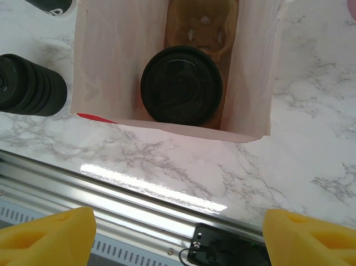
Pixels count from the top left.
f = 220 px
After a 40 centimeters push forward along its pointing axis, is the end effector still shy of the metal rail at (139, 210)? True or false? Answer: false
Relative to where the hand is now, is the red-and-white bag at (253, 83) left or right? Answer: My answer: right.
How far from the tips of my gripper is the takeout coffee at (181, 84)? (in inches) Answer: 6.2 inches from the fingertips.
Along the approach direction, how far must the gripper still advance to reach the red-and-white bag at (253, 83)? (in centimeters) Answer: Looks like 10.0 centimeters.
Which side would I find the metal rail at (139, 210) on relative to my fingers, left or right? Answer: Left, I think.
